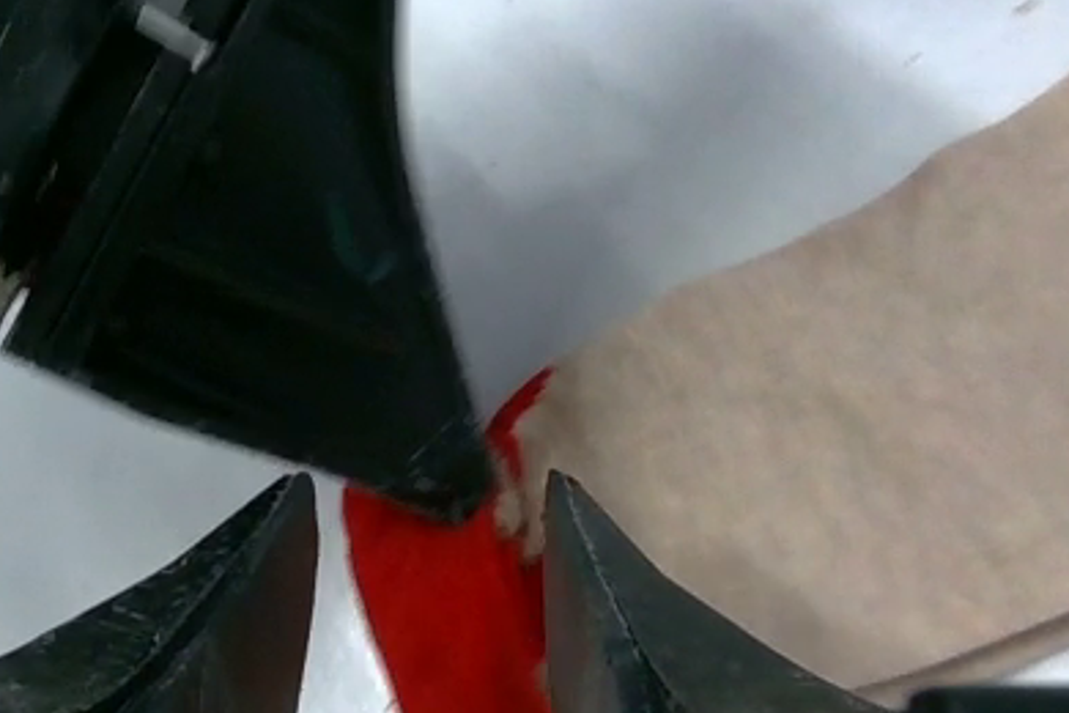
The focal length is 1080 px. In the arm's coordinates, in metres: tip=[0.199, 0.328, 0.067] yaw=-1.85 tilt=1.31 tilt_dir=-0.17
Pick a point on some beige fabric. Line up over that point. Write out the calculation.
Beige fabric: at (938, 434)
Spot straight below the gripper: (533, 575)
Gap right in the image ≈ 0.069 m
Gap up in the image ≈ 0.021 m
Image right, in the arm's axes = (cos(yaw), sin(yaw)) = (cos(-1.85), sin(-1.85)) = (-0.276, -0.961)
Image up, in the arm's axes = (-sin(yaw), cos(yaw)) = (0.961, -0.276)
Move = gap right × image right + gap up × image up = 0.069 × (-0.276, -0.961) + 0.021 × (0.961, -0.276) = (0.001, -0.072) m
Target = tip + move = (0.199, 0.328) + (0.001, -0.072) = (0.200, 0.256) m
Distance to move = √(0.001² + (-0.072)²) = 0.072 m
Lined up before the move (within 0.02 m)? 0.072 ≥ 0.02, so no
